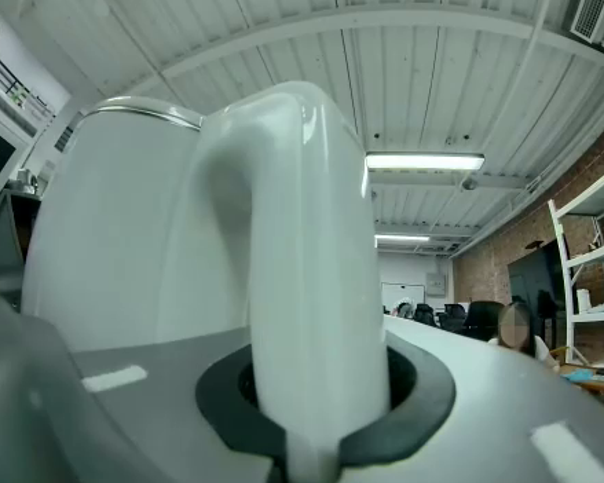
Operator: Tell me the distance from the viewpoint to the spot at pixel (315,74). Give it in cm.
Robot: 147.1
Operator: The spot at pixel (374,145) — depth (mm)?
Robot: 2145
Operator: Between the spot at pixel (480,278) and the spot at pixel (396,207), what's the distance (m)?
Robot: 2.323
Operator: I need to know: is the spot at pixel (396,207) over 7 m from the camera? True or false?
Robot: false
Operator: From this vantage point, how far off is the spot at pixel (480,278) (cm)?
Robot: 326.6
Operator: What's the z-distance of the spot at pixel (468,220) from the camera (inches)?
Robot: 134.7
